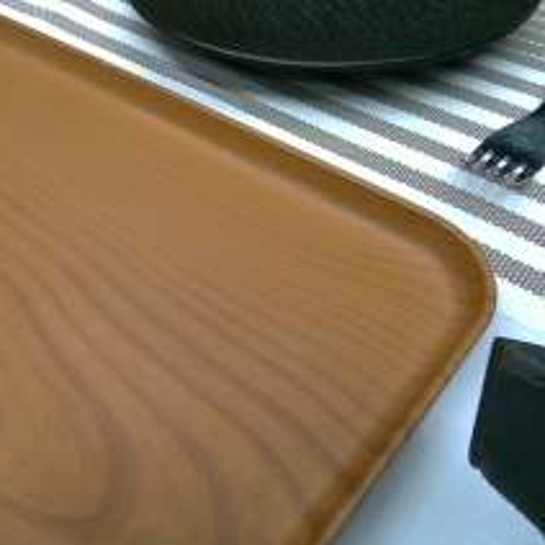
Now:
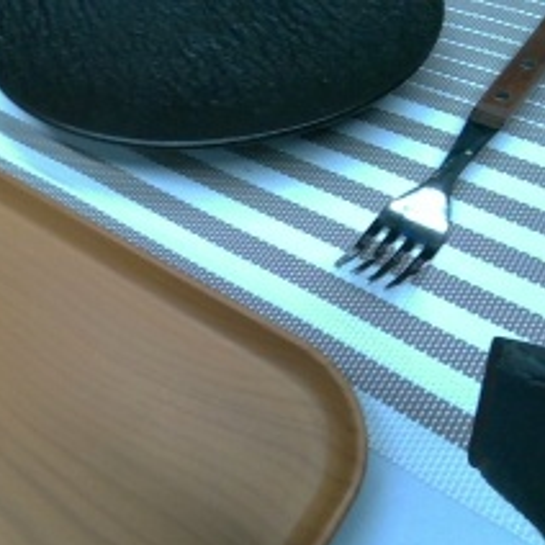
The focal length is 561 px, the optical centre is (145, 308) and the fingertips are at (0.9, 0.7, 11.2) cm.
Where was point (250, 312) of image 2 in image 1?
[383, 190]
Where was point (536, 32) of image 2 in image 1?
out of view
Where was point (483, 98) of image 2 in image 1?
out of view
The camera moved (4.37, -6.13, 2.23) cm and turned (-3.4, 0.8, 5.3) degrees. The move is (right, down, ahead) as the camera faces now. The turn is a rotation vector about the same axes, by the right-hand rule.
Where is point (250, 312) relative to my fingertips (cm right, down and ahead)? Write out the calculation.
Same point in image 1: (383, 190)
Lens distortion: small
Without the rotation = (383, 190) rotated by (3.4, -0.8, -5.3) degrees = (364, 134)
Disparity in y = 134 − 312 = -178 px
Pixels from centre = 134 − 308 = -174 px
Depth = (focal length × move down − pixels from centre × move ahead) ÷ disparity = (561 × (-6.13) − (-174) × 2.23) ÷ (-178) = (-3438.93 − (-388.02)) ÷ (-178) = -3050.91 ÷ (-178) = 17.1 cm
Right of the camera = (x − centre x) × depth ÷ focal length = (250 − 145) × 17.1 ÷ 561 = 3.2 cm
Down from the camera = (y − centre y) × depth ÷ focal length = (312 − 308) × 17.1 ÷ 561 = 0.1 cm
Offset = (right, down, depth) − fingertips = (3.2, 0.1, 17.1) − (0.9, 0.7, 11.2) = (2.3, -0.6, 5.9) cm
Between the fingers? no
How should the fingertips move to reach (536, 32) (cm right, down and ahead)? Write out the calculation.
Same point in image 1: out of view, so can't triangulate
Depth ≈ 24.5 cm
Right of the camera ≈ 17.3 cm
Down from the camera ≈ -12.2 cm
Offset = (right, down, depth) − fingertips = (17.3, -12.2, 24.5) − (0.9, 0.7, 11.2) = (16.4, -12.9, 13.3) cm
Between the fingers? no
